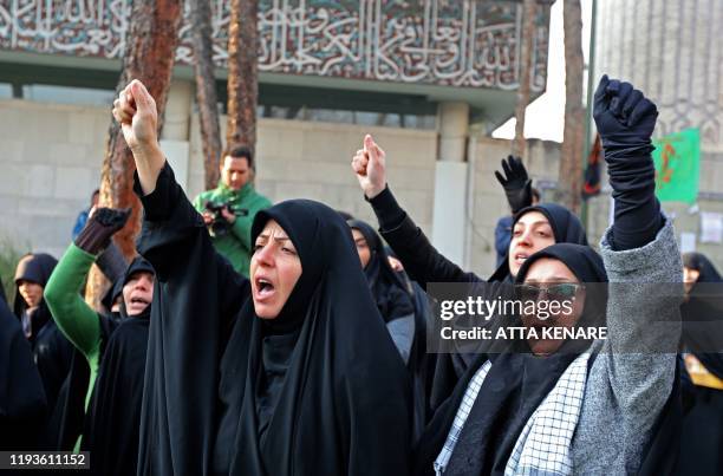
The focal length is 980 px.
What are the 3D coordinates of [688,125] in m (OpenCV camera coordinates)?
(2.92, -1.00, 8.73)

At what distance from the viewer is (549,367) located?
2098 millimetres

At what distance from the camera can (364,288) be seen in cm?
245

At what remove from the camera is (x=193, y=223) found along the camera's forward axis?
8.10 ft

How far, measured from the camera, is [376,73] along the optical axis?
34.6 ft

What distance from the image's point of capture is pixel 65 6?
10.3 meters

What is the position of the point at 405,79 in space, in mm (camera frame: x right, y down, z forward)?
(481, -1717, 10602)

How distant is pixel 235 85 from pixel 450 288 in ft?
15.9

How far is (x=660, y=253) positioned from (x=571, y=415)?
39cm

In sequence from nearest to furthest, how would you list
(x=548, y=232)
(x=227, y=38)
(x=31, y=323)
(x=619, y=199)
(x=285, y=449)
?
(x=619, y=199) → (x=285, y=449) → (x=548, y=232) → (x=31, y=323) → (x=227, y=38)

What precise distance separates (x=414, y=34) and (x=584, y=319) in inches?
344

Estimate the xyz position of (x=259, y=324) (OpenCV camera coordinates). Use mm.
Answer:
(-259, 219, 2477)

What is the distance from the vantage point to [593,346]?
209cm

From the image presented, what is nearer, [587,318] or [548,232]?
[587,318]

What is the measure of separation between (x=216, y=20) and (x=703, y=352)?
791 cm

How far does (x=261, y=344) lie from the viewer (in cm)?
247

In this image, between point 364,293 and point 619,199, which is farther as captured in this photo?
point 364,293

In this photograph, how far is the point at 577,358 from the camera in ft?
6.88

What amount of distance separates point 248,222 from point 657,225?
10.0ft

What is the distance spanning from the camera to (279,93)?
452 inches

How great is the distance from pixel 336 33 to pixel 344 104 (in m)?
1.27

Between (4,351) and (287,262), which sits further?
(4,351)

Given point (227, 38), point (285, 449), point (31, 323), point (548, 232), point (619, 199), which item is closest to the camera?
point (619, 199)
